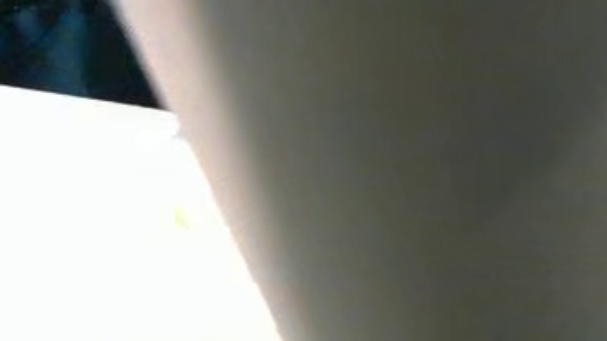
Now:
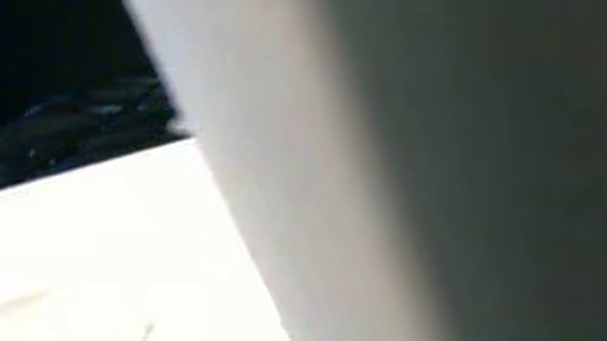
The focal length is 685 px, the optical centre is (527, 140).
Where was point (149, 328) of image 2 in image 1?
out of view
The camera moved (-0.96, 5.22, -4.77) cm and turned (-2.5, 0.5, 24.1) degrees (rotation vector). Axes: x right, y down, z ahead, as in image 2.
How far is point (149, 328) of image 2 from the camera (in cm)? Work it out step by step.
Same point in image 1: out of view, so can't triangulate
Depth ≈ 29.5 cm
